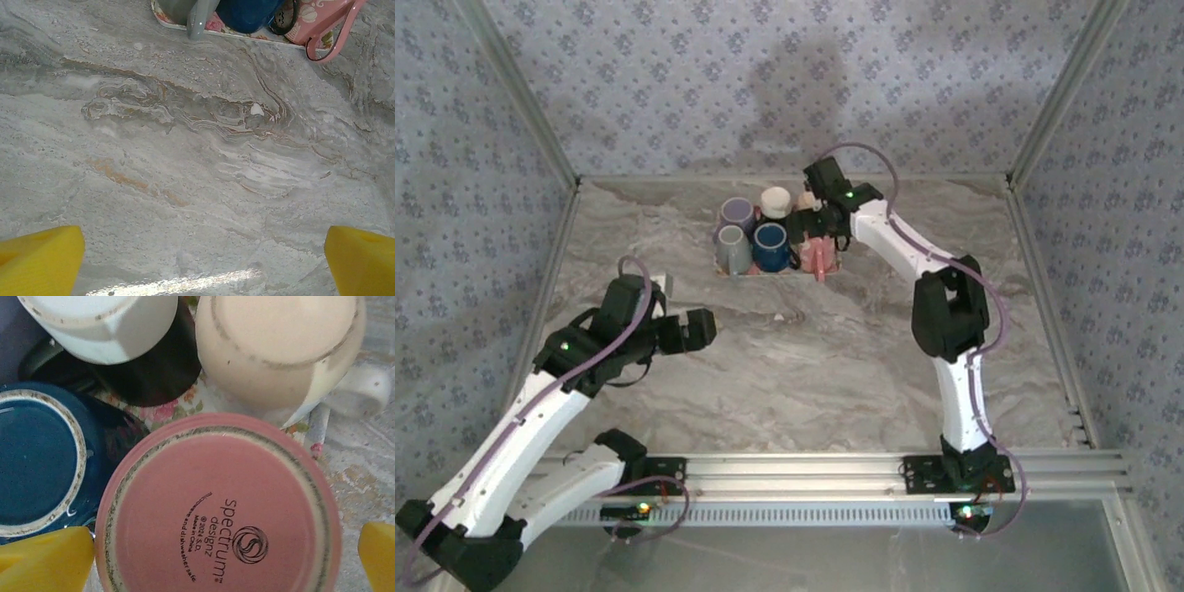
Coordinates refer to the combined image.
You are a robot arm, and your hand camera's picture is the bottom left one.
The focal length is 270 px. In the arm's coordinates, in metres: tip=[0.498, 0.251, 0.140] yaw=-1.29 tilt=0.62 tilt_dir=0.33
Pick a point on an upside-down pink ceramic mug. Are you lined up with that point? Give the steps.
Upside-down pink ceramic mug: pixel (219, 518)
Going straight down, the gripper lands at: (226, 537)
Offset right in the image ≈ -0.002 m
Offset up in the image ≈ 0.008 m
Image right, in the arm's axes = (cos(yaw), sin(yaw)) = (cos(-1.29), sin(-1.29)) = (0.277, -0.961)
Image up, in the arm's axes = (-sin(yaw), cos(yaw)) = (0.961, 0.277)
Move = offset right · image right + offset up · image up = -0.002 · (0.277, -0.961) + 0.008 · (0.961, 0.277) = (0.007, 0.004) m
Goal = tip + move = (0.498, 0.251) + (0.007, 0.004) = (0.505, 0.255) m
Distance to move = √(0.007² + 0.004²) = 0.008 m
Lined up (within 0.02 m)? 0.008 < 0.02, so yes
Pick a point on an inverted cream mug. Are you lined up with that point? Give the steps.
Inverted cream mug: pixel (278, 330)
Going straight down, the gripper lands at: (226, 537)
Offset right in the image ≈ 0.024 m
Offset up in the image ≈ 0.085 m
Image right, in the arm's axes = (cos(yaw), sin(yaw)) = (cos(-1.29), sin(-1.29)) = (0.277, -0.961)
Image up, in the arm's axes = (-sin(yaw), cos(yaw)) = (0.961, 0.277)
Move = offset right · image right + offset up · image up = 0.024 · (0.277, -0.961) + 0.085 · (0.961, 0.277) = (0.088, 0.000) m
Goal = tip + move = (0.498, 0.251) + (0.088, 0.000) = (0.586, 0.251) m
Distance to move = √(0.088² + 0.000²) = 0.088 m
Lined up (within 0.02 m)? 0.088 ≥ 0.02, so no
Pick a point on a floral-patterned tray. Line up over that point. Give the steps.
Floral-patterned tray: pixel (167, 410)
Going straight down, the gripper lands at: (226, 537)
Offset right in the image ≈ -0.048 m
Offset up in the image ≈ 0.077 m
Image right, in the arm's axes = (cos(yaw), sin(yaw)) = (cos(-1.29), sin(-1.29)) = (0.277, -0.961)
Image up, in the arm's axes = (-sin(yaw), cos(yaw)) = (0.961, 0.277)
Move = offset right · image right + offset up · image up = -0.048 · (0.277, -0.961) + 0.077 · (0.961, 0.277) = (0.061, 0.067) m
Goal = tip + move = (0.498, 0.251) + (0.061, 0.067) = (0.559, 0.318) m
Distance to move = √(0.061² + 0.067²) = 0.091 m
Lined up to begin with (within 0.02 m)? 0.091 ≥ 0.02, so no
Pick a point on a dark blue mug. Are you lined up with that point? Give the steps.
Dark blue mug: pixel (38, 463)
Going straight down, the gripper lands at: (226, 537)
Offset right in the image ≈ -0.090 m
Offset up in the image ≈ 0.030 m
Image right, in the arm's axes = (cos(yaw), sin(yaw)) = (cos(-1.29), sin(-1.29)) = (0.277, -0.961)
Image up, in the arm's axes = (-sin(yaw), cos(yaw)) = (0.961, 0.277)
Move = offset right · image right + offset up · image up = -0.090 · (0.277, -0.961) + 0.030 · (0.961, 0.277) = (0.004, 0.095) m
Goal = tip + move = (0.498, 0.251) + (0.004, 0.095) = (0.502, 0.346) m
Distance to move = √(0.004² + 0.095²) = 0.095 m
Lined up (within 0.02 m)? 0.095 ≥ 0.02, so no
